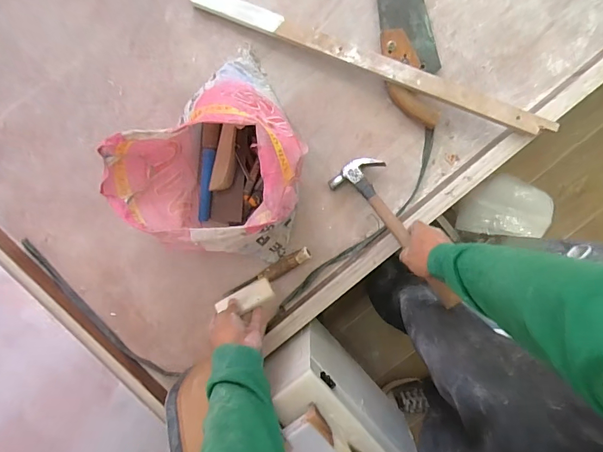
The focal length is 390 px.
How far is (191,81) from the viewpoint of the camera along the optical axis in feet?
2.47

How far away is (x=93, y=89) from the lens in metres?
0.76

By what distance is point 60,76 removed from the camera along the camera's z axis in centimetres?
76.4

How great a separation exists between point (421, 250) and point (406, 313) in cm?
20.2

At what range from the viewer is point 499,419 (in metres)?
0.49

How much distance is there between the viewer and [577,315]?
0.29 m

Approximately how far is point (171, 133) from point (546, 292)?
495 mm

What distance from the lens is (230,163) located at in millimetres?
698

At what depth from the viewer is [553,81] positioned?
2.373 feet

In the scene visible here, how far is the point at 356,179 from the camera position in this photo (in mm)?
735

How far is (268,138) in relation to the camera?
0.51 metres

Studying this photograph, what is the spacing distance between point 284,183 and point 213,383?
0.28m

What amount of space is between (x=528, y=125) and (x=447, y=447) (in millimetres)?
594

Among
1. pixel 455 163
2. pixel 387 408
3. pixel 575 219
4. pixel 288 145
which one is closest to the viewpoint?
pixel 288 145

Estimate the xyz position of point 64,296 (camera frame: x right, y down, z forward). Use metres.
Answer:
(-0.500, 0.148, 0.813)

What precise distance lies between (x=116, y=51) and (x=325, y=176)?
47.6 centimetres

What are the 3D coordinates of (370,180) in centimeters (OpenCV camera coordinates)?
(13.8, -9.1, 76.8)

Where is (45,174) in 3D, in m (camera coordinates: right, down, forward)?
(-0.520, -0.104, 0.783)

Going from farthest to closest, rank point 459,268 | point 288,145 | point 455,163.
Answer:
1. point 455,163
2. point 288,145
3. point 459,268

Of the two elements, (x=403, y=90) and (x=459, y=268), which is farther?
(x=403, y=90)

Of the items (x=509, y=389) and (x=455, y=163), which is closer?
(x=509, y=389)

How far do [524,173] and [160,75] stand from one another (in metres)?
0.99

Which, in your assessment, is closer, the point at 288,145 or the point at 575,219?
the point at 288,145
